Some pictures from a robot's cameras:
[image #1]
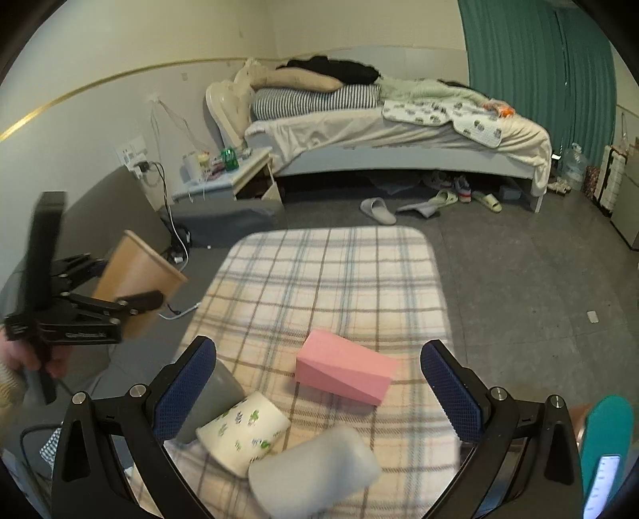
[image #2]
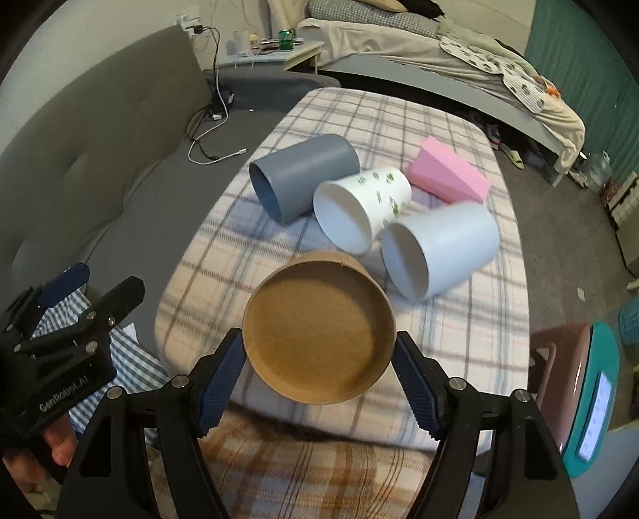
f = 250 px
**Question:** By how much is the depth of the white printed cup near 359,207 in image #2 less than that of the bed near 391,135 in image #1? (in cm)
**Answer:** 99.0 centimetres

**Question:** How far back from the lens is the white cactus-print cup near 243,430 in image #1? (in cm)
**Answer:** 18.5 centimetres

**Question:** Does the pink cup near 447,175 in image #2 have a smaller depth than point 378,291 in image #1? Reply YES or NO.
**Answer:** YES

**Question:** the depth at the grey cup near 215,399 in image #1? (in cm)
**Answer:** 21.6 centimetres

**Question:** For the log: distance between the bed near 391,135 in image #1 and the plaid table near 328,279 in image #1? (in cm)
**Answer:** 115.7 centimetres

